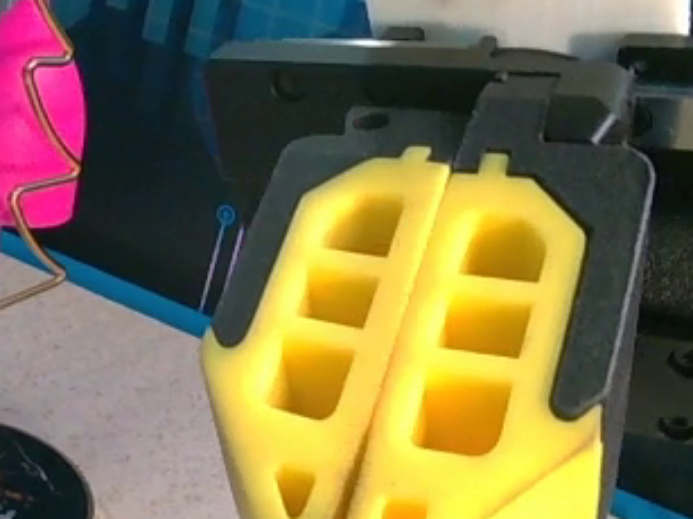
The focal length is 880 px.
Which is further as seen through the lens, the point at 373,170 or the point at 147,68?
the point at 147,68

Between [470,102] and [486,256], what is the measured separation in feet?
0.103

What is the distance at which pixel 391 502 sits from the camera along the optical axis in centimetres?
9.6

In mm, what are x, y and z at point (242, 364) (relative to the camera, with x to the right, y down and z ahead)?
(-13, 13, 110)

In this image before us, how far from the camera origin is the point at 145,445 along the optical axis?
1.820ft

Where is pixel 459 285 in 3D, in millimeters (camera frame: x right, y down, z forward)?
(14, 3, 111)

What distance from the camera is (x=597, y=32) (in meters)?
0.145

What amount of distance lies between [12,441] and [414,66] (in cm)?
41.6

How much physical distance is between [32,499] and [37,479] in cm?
1.8

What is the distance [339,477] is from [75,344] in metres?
0.597

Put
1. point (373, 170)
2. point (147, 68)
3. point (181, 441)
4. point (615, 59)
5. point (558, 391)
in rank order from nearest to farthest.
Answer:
point (558, 391) < point (373, 170) < point (615, 59) < point (181, 441) < point (147, 68)

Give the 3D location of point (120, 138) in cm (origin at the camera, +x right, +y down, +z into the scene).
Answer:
(-20.8, -11.1, 80.2)

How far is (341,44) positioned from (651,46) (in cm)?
4.9

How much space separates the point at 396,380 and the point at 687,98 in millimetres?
66

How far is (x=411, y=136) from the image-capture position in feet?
0.435

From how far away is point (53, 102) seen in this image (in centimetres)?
44.3

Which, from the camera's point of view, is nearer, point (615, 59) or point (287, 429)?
point (287, 429)

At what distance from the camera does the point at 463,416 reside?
106 millimetres

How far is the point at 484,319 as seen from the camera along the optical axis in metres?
0.110

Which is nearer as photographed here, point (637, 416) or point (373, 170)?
point (373, 170)

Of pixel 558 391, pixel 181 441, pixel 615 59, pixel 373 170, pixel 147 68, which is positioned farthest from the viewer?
pixel 147 68

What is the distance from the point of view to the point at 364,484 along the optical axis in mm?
98

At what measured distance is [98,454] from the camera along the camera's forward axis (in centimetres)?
53.0
